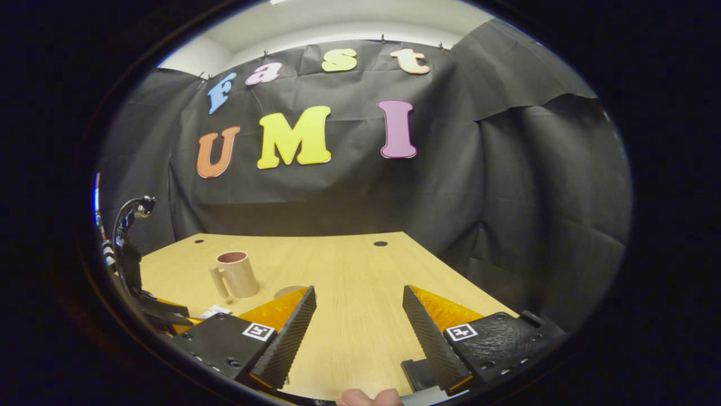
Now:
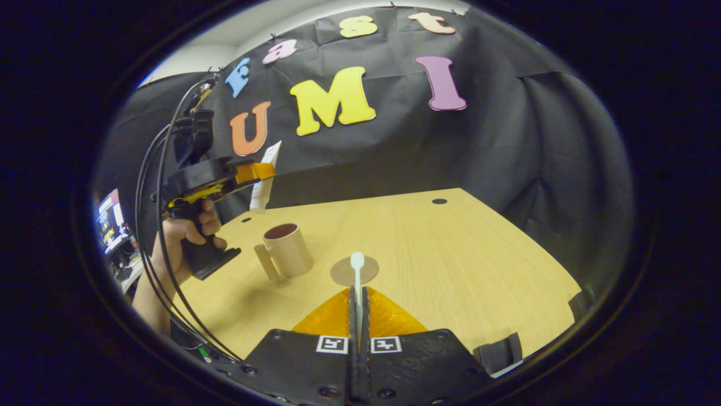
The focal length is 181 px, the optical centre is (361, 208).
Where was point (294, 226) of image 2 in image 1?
[243, 255]
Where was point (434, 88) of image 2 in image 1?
[389, 135]
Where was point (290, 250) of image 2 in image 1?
[239, 275]
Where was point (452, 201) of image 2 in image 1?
[392, 244]
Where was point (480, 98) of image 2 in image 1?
[432, 145]
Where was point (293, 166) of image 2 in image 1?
[249, 197]
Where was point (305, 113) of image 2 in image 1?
[268, 146]
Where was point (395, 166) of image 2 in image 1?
[341, 208]
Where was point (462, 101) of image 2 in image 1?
[413, 149]
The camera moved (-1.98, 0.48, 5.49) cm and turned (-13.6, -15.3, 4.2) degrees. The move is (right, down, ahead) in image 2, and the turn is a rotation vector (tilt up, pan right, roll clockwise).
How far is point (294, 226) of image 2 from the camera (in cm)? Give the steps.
In image 1: (243, 255)
Lens distortion: too large to triangulate
Depth by eye ≈ 33.4 cm
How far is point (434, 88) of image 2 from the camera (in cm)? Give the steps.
In image 1: (389, 135)
Lens distortion: too large to triangulate
Depth by eye ≈ 48.1 cm
